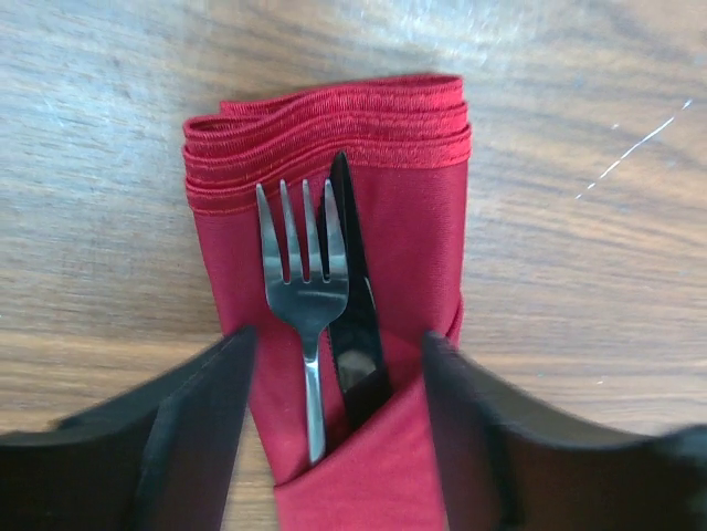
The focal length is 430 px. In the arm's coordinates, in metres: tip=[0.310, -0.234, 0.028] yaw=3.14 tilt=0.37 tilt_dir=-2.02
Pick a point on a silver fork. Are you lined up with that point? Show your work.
Silver fork: pixel (307, 303)
Going straight down, the gripper lands at: (336, 340)
Offset right in the image ≈ -0.009 m
Offset up in the image ≈ 0.018 m
Image right, in the arm's axes = (cos(yaw), sin(yaw)) = (cos(3.14), sin(3.14)) = (-1.000, 0.002)
Image up, in the arm's axes = (-sin(yaw), cos(yaw)) = (-0.002, -1.000)
Move = offset right * image right + offset up * image up = -0.009 * (-1.000, 0.002) + 0.018 * (-0.002, -1.000) = (0.009, -0.018) m
Target = tip + move = (0.310, -0.234) + (0.009, -0.018) = (0.319, -0.252) m
Distance to move = sqrt(0.009^2 + (-0.018)^2) = 0.02012 m
Lined up (within 0.02 m)? 0.02012 >= 0.02, so no
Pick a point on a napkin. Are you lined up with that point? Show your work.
Napkin: pixel (401, 127)
Going straight down, the gripper lands at: (336, 340)
Offset right in the image ≈ 0.018 m
Offset up in the image ≈ 0.071 m
Image right, in the arm's axes = (cos(yaw), sin(yaw)) = (cos(3.14), sin(3.14)) = (-1.000, 0.002)
Image up, in the arm's axes = (-sin(yaw), cos(yaw)) = (-0.002, -1.000)
Move = offset right * image right + offset up * image up = 0.018 * (-1.000, 0.002) + 0.071 * (-0.002, -1.000) = (-0.018, -0.071) m
Target = tip + move = (0.310, -0.234) + (-0.018, -0.071) = (0.292, -0.305) m
Distance to move = sqrt((-0.018)^2 + (-0.071)^2) = 0.073 m
Lined up (within 0.02 m)? 0.073 >= 0.02, so no
